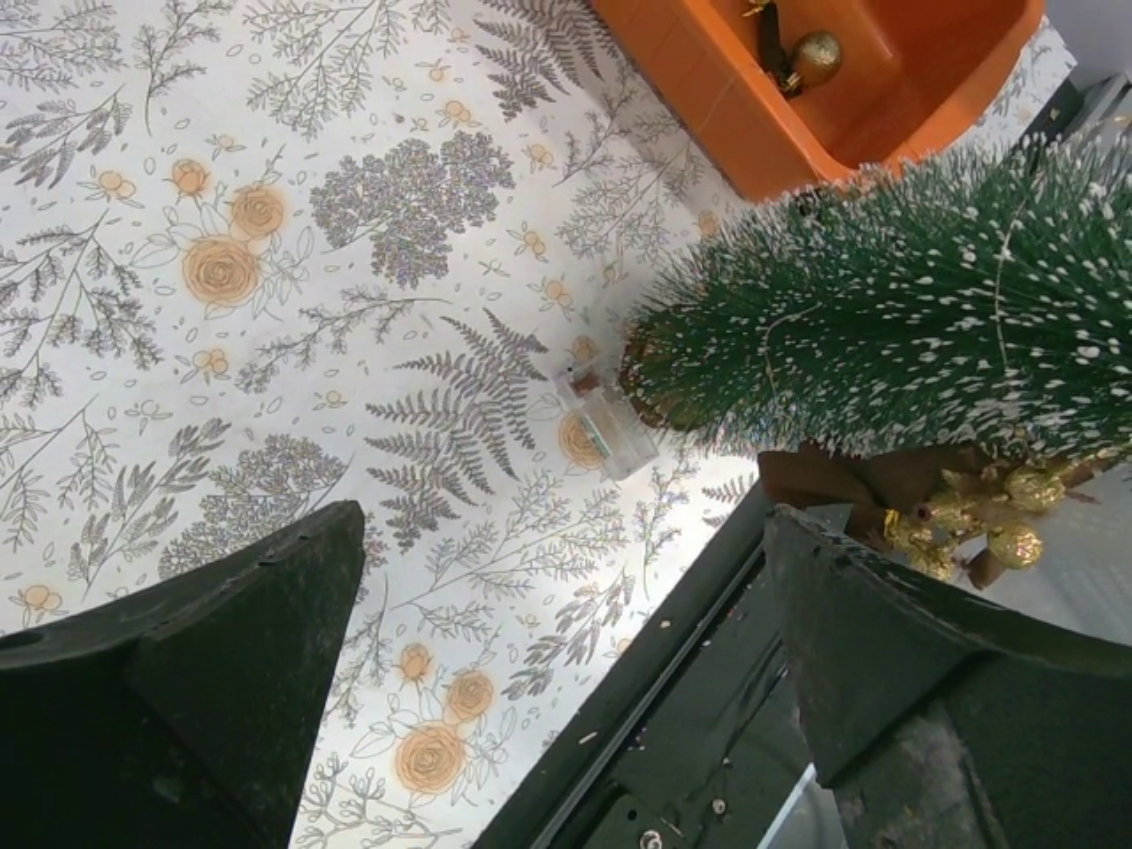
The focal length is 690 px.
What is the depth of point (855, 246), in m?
0.19
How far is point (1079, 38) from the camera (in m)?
0.68
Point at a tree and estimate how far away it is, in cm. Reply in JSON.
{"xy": [941, 305], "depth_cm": 16.4}
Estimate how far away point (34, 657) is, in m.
0.07
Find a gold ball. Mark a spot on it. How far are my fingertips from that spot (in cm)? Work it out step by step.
Where the fingertips would meet: at (559, 520), depth ≈ 14.9 cm
Gold ball: at (816, 57), depth ≈ 50.7 cm
Forward = object depth - fingertip depth = 50.7 - 14.9 = 35.8 cm
Right of the fingertips ≈ 18.6 cm
Down from the fingertips ≈ -29.7 cm
Straight-line distance = √(forward² + right² + down²) = √(35.8² + 18.6² + (-29.7)²) = 50.1 cm
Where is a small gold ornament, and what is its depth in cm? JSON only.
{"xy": [1016, 543], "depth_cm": 20.2}
